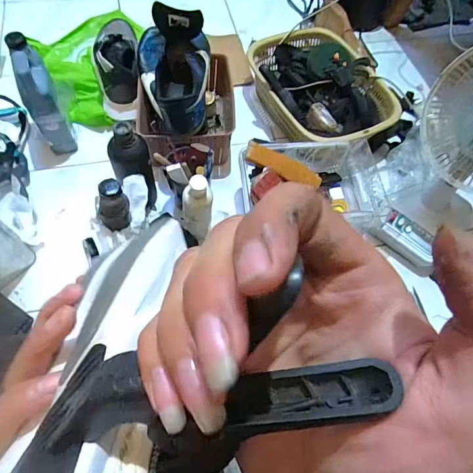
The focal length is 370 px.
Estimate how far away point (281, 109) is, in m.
0.790
